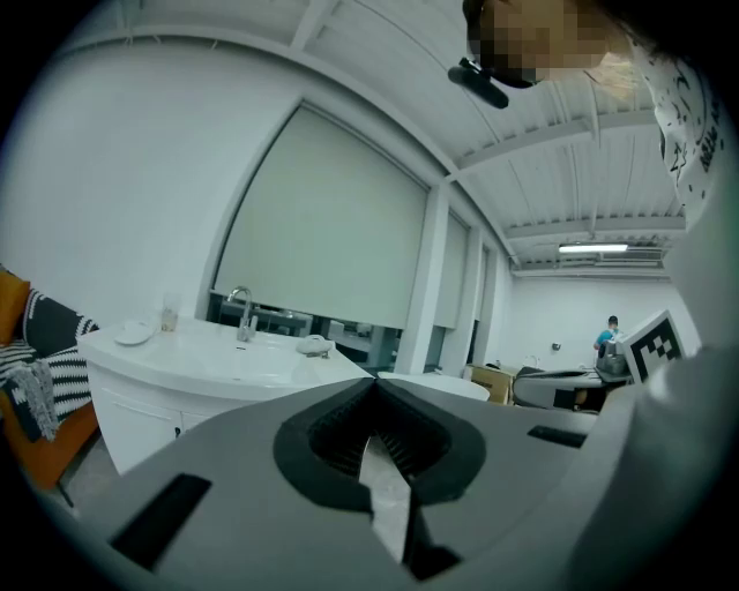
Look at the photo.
### Note to self: check how much farther the surface at [358, 238] is from the camera than the surface at [320, 193]. Use centimeters.
~19.5 centimeters

### What is the distance between the camera and the surface at [468, 311] in centimeters?
~210.8 centimeters

### distance from camera to the surface at [243, 346] in centimeters?
~64.3 centimeters

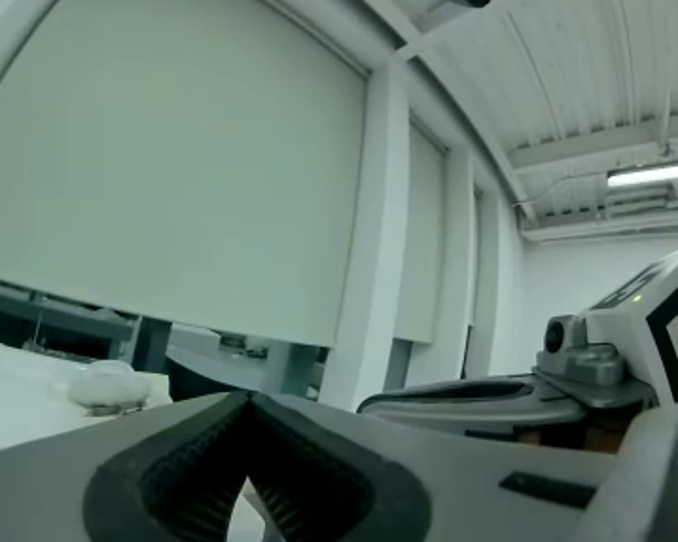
### Note to self: check how much farther the surface at [370, 61] is from the camera than the surface at [432, 415]. Use centimeters.
~134.8 centimeters

### What is the distance between the camera and the surface at [358, 264] in centimeters?
~132.4 centimeters

### distance from camera to the surface at [364, 336] in centimeters?
~121.9 centimeters

